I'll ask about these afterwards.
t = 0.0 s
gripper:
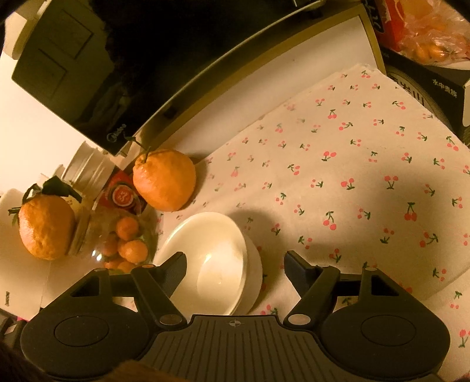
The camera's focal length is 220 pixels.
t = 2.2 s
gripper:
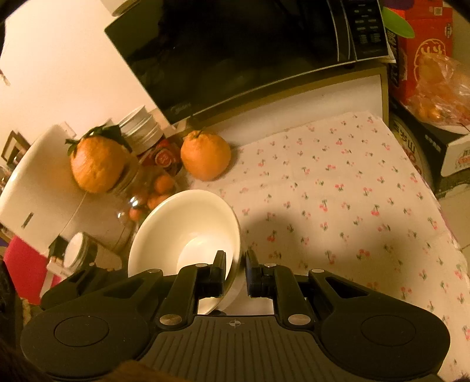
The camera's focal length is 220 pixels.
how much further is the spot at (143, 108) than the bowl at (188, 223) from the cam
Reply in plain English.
Approximately 18.7 cm.
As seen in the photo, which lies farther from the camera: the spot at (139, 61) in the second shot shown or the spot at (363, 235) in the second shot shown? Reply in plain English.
I'd go with the spot at (139, 61) in the second shot shown.
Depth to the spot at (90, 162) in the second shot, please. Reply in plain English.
28.1 cm, roughly.
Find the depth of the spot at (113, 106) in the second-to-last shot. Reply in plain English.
24.2 cm from the camera.
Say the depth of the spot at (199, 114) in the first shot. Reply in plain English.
33.0 cm or so.
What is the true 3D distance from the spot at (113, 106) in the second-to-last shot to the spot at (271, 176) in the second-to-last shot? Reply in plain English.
That's roughly 23.1 cm.
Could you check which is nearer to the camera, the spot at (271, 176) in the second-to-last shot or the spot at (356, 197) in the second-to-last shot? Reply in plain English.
It looks like the spot at (356, 197) in the second-to-last shot is nearer.
